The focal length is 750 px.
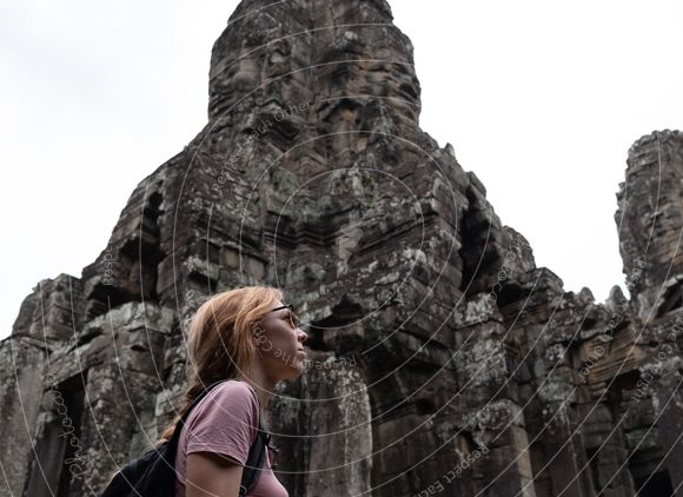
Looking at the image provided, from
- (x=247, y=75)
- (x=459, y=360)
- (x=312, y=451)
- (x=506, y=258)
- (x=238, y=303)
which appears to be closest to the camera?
(x=238, y=303)

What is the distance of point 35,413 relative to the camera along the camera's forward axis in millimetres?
9371

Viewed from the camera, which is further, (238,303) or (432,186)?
(432,186)

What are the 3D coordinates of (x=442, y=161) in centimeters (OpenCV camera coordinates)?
(144, -124, 1078)

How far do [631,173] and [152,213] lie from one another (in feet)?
48.7

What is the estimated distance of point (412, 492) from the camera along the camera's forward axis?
8147 mm

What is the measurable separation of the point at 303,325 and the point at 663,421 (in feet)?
14.9

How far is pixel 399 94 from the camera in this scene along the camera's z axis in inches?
537

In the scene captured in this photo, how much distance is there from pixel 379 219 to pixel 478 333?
2.06m

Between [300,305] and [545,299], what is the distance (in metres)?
3.34

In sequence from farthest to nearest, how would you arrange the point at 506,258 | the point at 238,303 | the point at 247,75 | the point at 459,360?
the point at 247,75
the point at 506,258
the point at 459,360
the point at 238,303

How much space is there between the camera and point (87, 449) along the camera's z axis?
8.56m

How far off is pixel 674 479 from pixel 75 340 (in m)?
7.94

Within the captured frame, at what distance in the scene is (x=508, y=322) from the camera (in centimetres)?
1007

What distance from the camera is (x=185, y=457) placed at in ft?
6.73

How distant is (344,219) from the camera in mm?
11204

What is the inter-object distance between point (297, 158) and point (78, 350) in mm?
4699

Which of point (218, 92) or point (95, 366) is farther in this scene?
point (218, 92)

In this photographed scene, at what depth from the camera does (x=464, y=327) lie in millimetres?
9275

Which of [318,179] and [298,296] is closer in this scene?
[298,296]

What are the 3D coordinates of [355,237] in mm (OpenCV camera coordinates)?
(196, -160, 10841)

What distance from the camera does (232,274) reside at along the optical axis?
10078 millimetres

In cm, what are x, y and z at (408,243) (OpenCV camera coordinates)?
(84, -7, 945)
